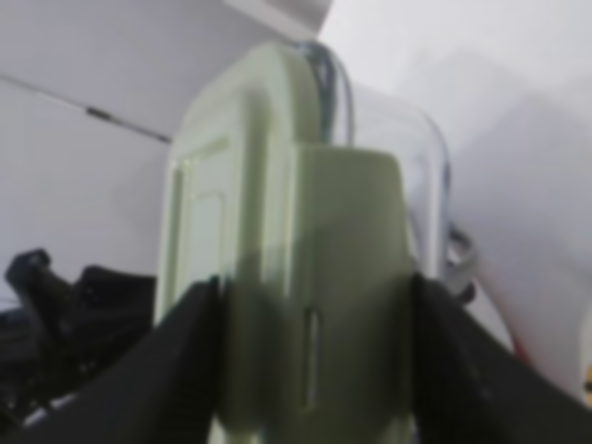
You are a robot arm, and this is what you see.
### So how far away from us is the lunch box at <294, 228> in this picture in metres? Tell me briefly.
About 0.103 m from the camera.

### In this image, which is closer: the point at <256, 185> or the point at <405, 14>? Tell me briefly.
The point at <256, 185>, by the look of it.

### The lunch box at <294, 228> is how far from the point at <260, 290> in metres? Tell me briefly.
Looks like 0.015 m.

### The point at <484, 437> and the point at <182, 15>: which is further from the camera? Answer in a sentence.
The point at <182, 15> lies farther out.

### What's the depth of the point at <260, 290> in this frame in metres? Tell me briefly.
0.108 m.

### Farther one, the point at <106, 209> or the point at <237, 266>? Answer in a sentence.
I think the point at <106, 209>.

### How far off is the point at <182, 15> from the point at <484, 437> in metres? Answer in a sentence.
They're about 1.291 m apart.

